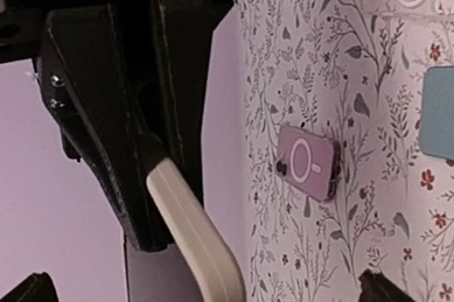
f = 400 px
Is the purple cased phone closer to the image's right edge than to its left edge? Yes.
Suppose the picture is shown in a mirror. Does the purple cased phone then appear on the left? Yes.
